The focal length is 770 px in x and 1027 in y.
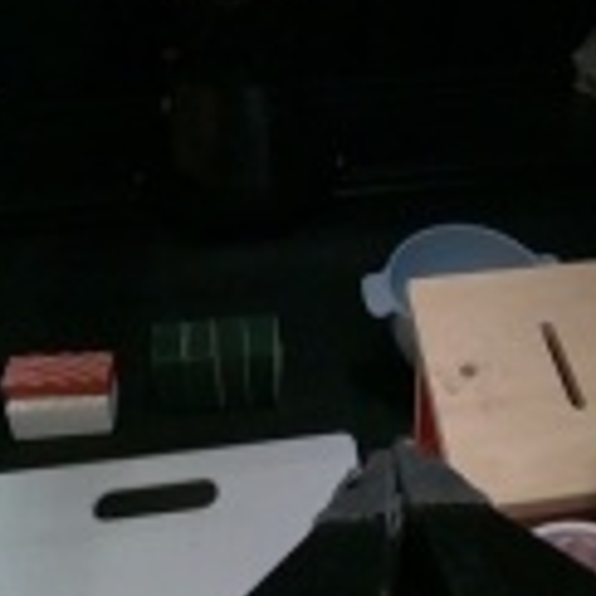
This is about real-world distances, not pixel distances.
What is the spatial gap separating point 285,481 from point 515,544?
0.43 m

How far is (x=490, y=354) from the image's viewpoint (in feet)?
1.37

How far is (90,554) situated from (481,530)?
16.80 inches

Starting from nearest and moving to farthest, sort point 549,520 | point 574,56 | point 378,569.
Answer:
point 378,569
point 549,520
point 574,56

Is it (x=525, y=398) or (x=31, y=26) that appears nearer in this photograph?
(x=525, y=398)

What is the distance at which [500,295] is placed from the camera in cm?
45.4

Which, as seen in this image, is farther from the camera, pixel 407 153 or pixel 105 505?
pixel 407 153

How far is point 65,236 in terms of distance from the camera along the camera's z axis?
775 millimetres

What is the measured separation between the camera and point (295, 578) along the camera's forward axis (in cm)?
9.4

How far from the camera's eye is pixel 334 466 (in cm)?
53.0

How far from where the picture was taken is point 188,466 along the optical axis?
538 millimetres

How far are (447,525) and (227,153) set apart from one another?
0.64 metres

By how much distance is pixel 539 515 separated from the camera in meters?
0.35

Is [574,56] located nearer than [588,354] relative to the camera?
No

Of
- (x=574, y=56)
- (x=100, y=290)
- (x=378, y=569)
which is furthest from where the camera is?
(x=574, y=56)

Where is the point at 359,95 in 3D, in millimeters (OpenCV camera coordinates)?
(73, -175, 913)

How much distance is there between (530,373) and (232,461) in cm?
22.3

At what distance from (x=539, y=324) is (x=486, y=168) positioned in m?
0.38

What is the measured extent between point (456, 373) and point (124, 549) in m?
0.23

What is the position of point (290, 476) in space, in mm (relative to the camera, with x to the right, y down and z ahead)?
(-4, 93, 526)

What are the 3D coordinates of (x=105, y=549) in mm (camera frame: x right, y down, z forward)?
(-123, 121, 490)

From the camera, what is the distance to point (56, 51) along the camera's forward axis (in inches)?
34.37

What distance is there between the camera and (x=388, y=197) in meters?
0.79
